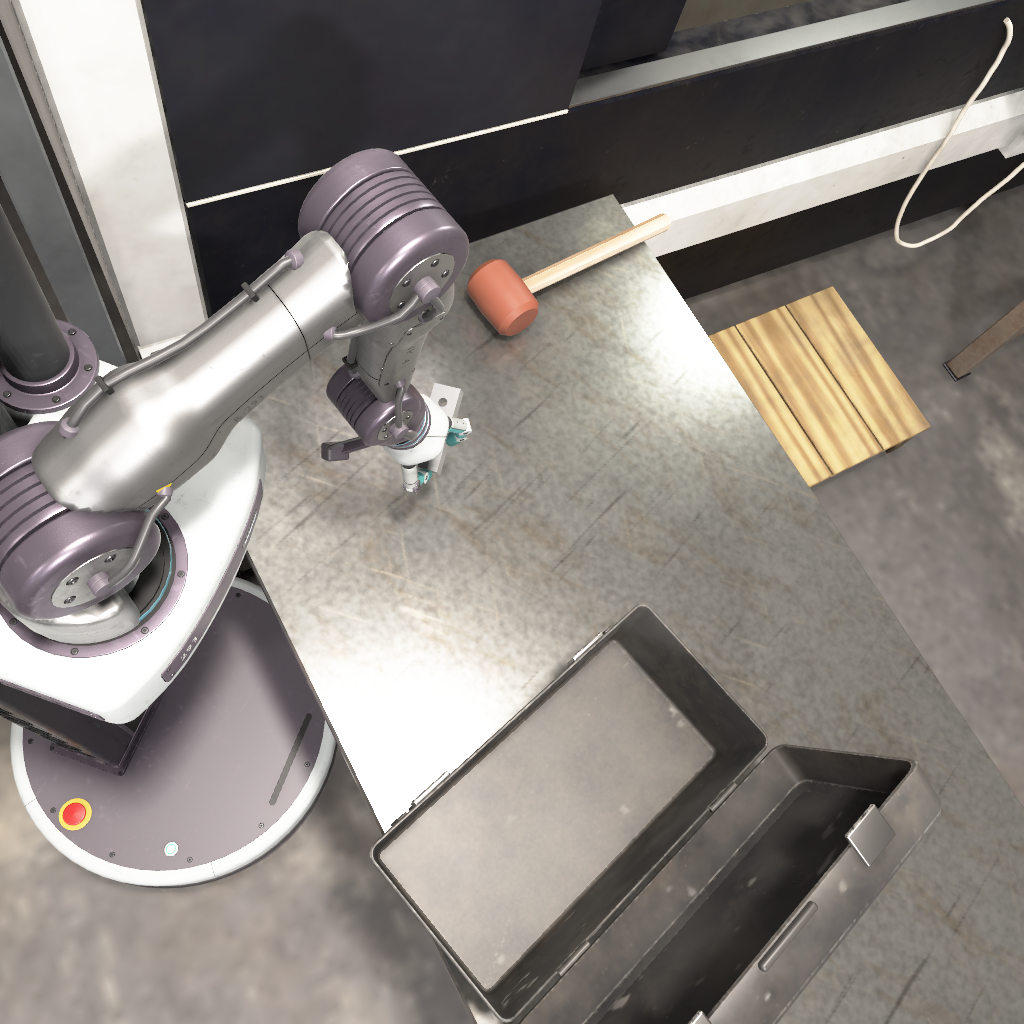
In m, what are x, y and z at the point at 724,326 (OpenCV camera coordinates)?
(0.536, -0.468, 2.314)

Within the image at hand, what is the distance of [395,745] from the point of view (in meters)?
1.044

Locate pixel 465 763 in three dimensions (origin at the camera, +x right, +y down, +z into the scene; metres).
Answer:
(-0.047, 0.255, 0.931)

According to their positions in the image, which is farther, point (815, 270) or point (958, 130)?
point (815, 270)

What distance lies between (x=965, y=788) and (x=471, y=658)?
64.5 centimetres

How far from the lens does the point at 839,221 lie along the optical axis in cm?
222.8

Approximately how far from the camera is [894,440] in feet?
6.961

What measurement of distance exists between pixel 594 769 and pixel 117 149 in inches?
34.70

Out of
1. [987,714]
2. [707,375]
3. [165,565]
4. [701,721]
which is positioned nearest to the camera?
[165,565]

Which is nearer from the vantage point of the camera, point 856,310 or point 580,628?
point 580,628

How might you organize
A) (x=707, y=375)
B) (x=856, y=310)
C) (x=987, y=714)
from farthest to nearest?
1. (x=856, y=310)
2. (x=987, y=714)
3. (x=707, y=375)

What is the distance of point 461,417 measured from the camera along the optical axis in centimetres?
121.3

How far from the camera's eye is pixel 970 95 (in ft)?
6.082

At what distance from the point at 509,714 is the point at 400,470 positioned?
335mm

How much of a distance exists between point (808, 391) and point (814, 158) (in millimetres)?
551

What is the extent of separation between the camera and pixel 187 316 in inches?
52.61

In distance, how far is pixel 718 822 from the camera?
0.952 meters

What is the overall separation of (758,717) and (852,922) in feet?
1.278

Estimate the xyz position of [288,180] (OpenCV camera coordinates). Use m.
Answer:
(-0.286, -0.425, 1.175)

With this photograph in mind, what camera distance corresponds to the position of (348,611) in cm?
109.0

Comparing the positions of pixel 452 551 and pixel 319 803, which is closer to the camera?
pixel 452 551

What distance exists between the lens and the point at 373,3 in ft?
3.255

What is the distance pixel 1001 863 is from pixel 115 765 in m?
1.267
